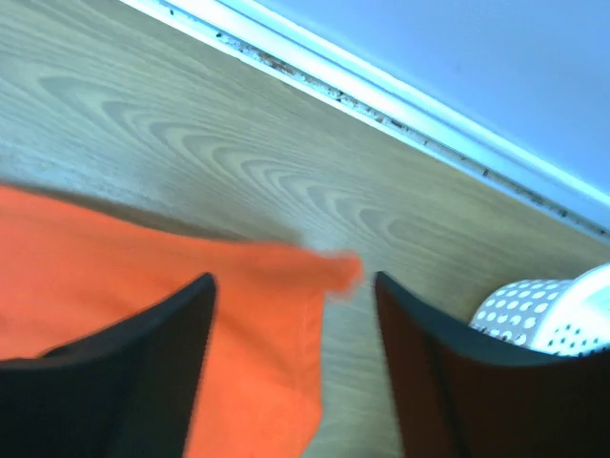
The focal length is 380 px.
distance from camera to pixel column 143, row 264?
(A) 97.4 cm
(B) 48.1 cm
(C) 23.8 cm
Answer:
C
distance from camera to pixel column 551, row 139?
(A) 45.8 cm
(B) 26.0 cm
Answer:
B
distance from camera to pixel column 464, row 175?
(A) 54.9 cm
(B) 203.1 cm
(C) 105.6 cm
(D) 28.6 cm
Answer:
D
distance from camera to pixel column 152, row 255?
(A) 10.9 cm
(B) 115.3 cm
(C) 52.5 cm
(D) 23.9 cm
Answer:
D
